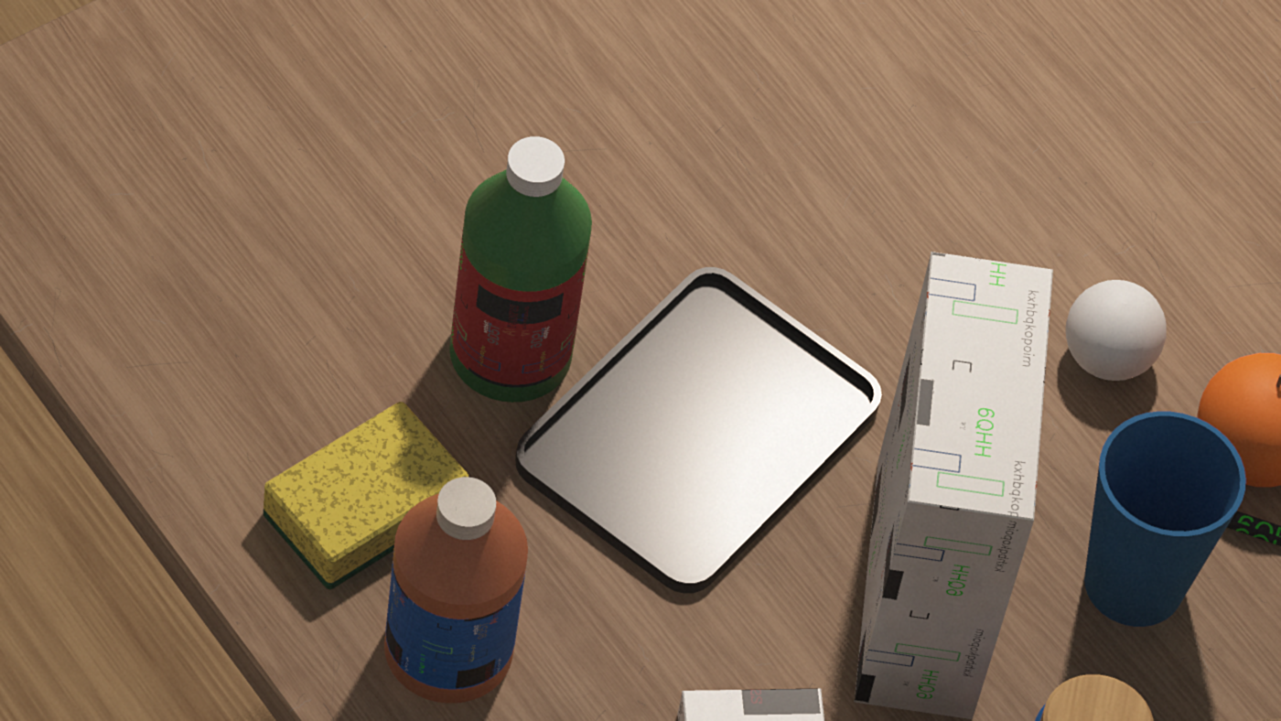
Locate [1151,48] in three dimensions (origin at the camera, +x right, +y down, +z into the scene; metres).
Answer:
(0.305, -0.186, 2.863)

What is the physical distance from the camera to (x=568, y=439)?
266.4 cm

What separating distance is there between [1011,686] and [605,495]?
24.7cm

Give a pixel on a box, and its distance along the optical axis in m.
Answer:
[954, 485], 2.431 m

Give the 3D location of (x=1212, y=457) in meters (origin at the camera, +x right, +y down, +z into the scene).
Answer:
(0.308, 0.052, 2.585)

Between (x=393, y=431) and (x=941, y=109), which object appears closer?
(x=393, y=431)

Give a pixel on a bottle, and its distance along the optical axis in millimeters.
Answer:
(455, 593), 2480 millimeters

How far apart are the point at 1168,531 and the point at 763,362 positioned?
0.28 meters

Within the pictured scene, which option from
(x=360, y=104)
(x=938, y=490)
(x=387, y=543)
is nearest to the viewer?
(x=938, y=490)

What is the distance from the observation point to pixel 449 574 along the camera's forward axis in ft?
8.13

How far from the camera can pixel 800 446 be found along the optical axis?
8.781ft

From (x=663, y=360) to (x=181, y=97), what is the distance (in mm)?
326

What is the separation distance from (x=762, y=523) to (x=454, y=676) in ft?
0.67

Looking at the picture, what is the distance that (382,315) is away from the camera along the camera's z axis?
270.2cm

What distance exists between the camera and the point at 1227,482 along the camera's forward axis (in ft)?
8.46

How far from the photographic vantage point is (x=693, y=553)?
263.1 cm

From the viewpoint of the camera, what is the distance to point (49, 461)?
3.65 metres

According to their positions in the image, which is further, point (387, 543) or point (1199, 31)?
point (1199, 31)

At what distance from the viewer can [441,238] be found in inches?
107.71
